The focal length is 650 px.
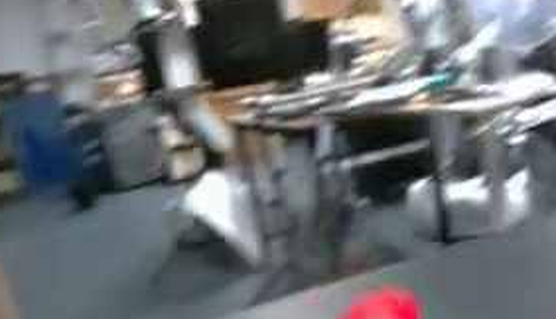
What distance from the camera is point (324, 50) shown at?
409.9cm

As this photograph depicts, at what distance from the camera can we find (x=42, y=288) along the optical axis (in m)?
3.677

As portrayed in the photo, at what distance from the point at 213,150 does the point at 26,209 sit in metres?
3.009

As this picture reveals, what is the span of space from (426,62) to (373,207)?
3.778 ft

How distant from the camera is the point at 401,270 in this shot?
63.5 cm

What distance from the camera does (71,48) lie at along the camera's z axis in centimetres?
724.1

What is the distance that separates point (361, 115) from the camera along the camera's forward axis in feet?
6.903

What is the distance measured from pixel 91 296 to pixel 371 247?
145.0 centimetres

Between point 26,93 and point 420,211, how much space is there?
538.1cm

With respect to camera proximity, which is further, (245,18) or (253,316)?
(245,18)

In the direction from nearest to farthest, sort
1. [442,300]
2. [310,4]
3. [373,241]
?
[442,300]
[373,241]
[310,4]

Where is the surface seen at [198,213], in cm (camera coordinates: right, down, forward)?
(-37.5, 26.9, 320.4)

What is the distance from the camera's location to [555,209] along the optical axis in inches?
122.41

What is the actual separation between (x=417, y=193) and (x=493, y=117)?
1.559m

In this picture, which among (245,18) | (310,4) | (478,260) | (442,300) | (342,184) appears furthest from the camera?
(310,4)

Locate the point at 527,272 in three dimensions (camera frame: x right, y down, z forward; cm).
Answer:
(23.0, 10.3, 56.7)

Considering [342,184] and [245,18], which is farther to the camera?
[342,184]

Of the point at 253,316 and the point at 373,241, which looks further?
the point at 373,241

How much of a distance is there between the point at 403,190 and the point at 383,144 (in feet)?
1.037

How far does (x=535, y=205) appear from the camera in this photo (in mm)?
3208

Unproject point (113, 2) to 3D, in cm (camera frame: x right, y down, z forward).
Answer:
(-168.6, -161.3, 723.3)

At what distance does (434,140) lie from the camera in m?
2.478

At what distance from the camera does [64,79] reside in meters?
7.260
